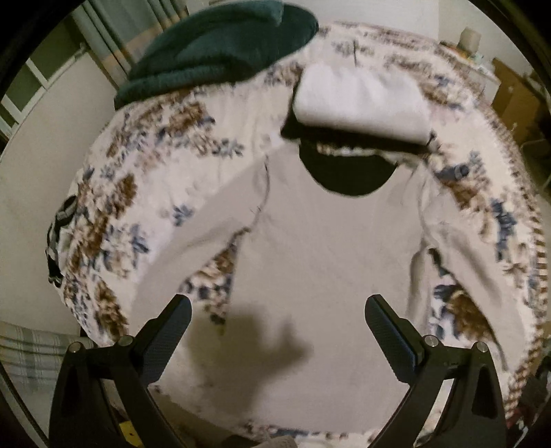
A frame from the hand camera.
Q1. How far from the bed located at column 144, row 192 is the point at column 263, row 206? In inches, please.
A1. About 12.5 in, straight-line.

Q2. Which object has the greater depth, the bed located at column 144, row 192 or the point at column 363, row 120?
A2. That would be the bed located at column 144, row 192.

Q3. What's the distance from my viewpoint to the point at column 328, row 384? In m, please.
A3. The camera is 0.238 m from the point at column 328, row 384.

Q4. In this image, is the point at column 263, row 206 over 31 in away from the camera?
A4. No

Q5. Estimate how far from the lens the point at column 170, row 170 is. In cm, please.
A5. Roughly 44.3 cm from the viewpoint.

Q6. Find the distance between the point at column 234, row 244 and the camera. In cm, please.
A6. Its depth is about 34.1 cm.

